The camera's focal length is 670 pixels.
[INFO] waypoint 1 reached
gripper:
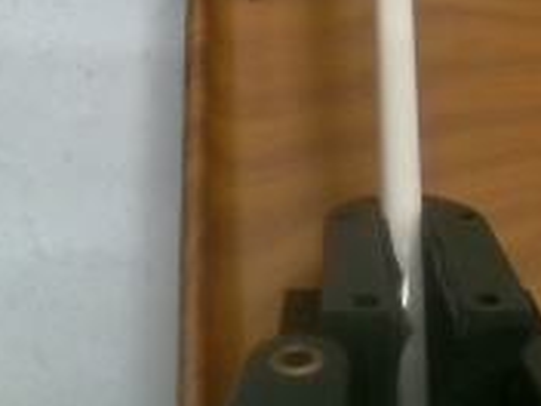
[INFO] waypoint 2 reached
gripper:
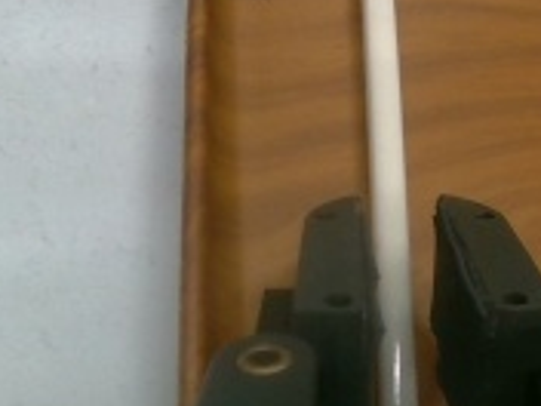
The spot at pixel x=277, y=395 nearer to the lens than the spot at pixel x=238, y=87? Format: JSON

{"value": true}

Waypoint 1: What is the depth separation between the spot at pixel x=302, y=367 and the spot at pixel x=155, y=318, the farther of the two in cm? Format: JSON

{"value_cm": 4.1}

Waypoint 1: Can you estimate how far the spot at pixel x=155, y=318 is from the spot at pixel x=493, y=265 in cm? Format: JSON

{"value_cm": 5.6}

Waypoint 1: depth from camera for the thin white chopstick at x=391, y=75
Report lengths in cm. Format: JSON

{"value_cm": 9.5}

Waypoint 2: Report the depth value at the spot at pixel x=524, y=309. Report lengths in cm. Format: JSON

{"value_cm": 7.0}

